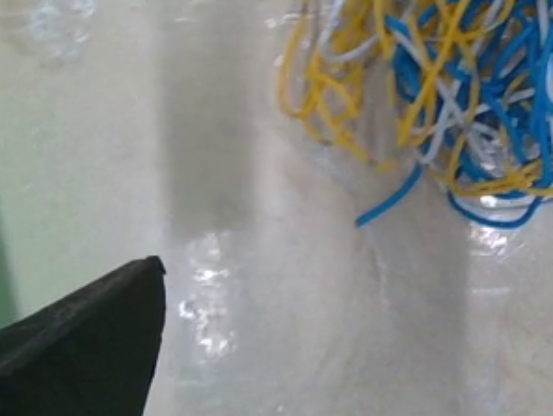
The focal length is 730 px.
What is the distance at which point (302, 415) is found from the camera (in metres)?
0.223

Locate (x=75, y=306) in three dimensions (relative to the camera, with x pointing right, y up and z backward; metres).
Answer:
(-0.031, -0.015, -0.123)

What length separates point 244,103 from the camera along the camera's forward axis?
0.197 meters

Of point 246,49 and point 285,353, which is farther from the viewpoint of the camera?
point 285,353

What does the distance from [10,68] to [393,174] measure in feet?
0.340

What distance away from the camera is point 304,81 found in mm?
193

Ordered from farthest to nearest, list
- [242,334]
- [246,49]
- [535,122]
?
[242,334]
[246,49]
[535,122]

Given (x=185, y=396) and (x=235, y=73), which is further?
(x=185, y=396)

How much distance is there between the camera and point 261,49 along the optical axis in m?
0.192

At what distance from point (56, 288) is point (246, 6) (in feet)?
0.310

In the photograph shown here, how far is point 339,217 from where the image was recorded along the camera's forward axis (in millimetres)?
204

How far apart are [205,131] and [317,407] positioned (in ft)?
0.291

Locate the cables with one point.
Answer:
(466, 68)

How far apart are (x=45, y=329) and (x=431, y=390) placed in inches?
5.40

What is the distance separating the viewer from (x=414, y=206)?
202 mm

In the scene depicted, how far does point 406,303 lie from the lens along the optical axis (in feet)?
0.690

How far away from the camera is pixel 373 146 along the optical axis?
0.648 feet

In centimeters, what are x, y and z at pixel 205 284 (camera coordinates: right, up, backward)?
(-1.9, -2.1, -21.3)
